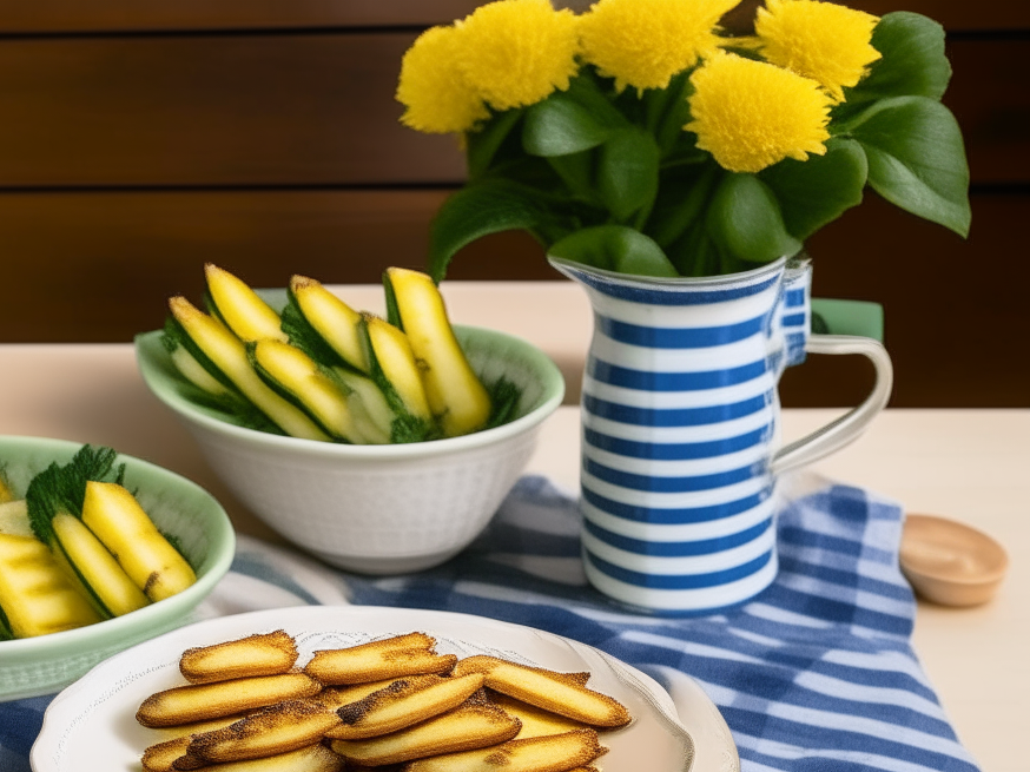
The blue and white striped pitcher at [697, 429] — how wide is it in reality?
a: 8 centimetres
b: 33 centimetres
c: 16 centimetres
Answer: c
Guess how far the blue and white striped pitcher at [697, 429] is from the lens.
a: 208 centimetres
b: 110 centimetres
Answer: b
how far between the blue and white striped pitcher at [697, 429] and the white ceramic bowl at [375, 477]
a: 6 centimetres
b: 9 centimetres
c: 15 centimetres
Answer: c
